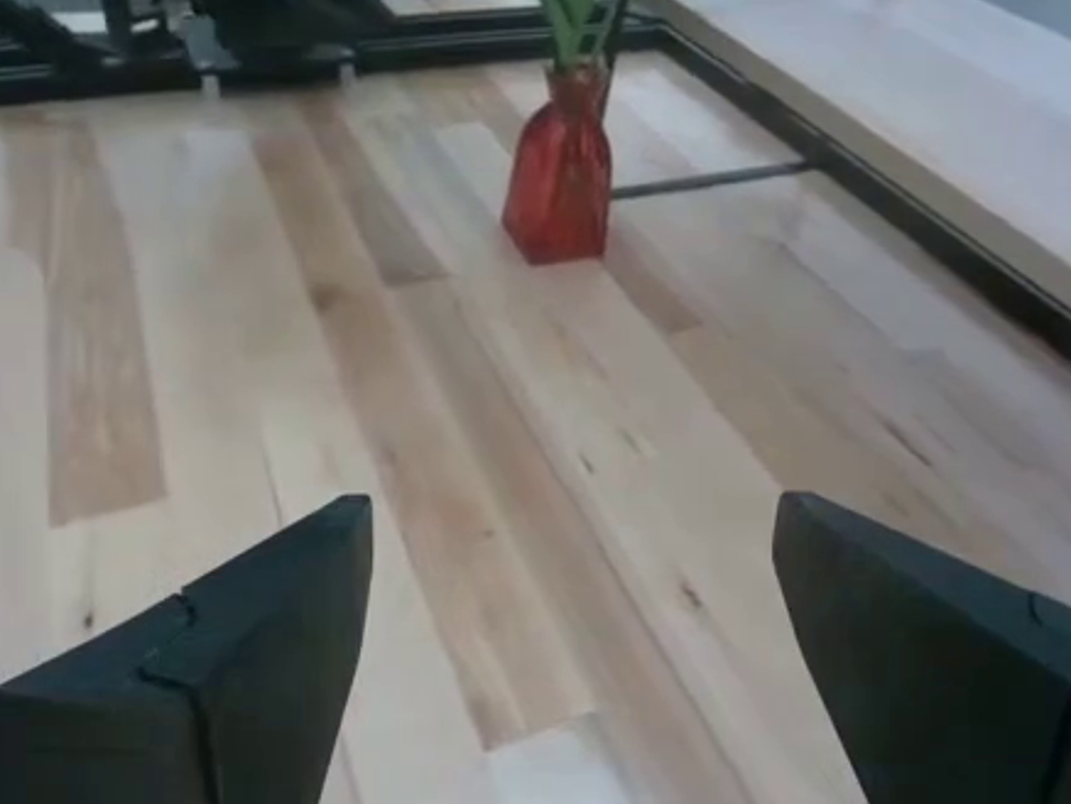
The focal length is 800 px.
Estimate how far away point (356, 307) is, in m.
0.44
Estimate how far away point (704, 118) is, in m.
0.65
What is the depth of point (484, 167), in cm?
56.6
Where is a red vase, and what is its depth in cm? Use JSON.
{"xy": [560, 182], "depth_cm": 45.8}
